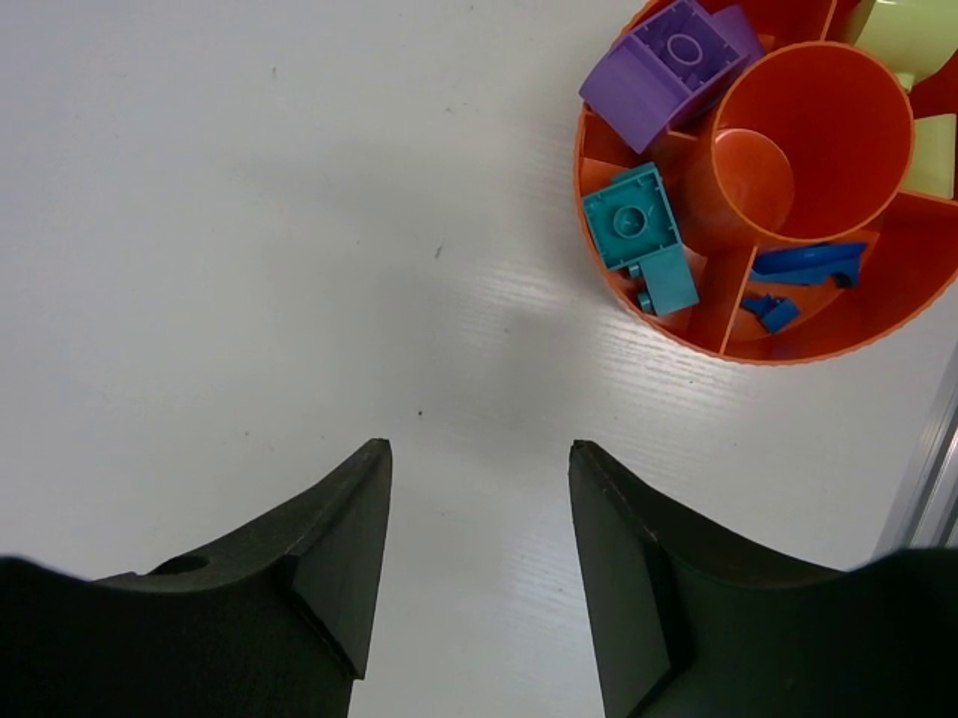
From the hand's current position, the blue lego located at (810, 265) is to the right.
To reach the orange round container located at (797, 163), the hand has to go right.
